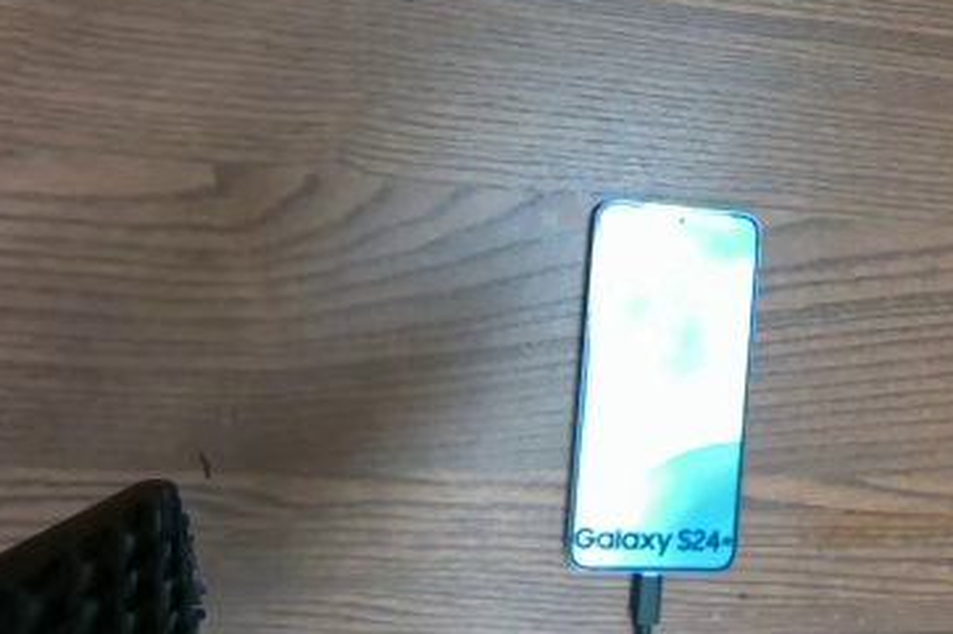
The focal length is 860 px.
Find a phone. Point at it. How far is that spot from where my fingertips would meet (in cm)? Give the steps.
Where the fingertips would meet: pixel (596, 530), depth ≈ 9.5 cm
Phone: pixel (675, 253), depth ≈ 37.4 cm
Forward = object depth - fingertip depth = 37.4 - 9.5 = 27.9 cm
Right of the fingertips ≈ 3.2 cm
Down from the fingertips ≈ -2.3 cm
Total distance = √(forward² + right² + down²) = √(27.9² + 3.2² + (-2.3)²) = 28.2 cm
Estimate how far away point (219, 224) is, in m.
0.34
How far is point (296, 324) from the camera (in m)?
0.35
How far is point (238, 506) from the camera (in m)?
0.34
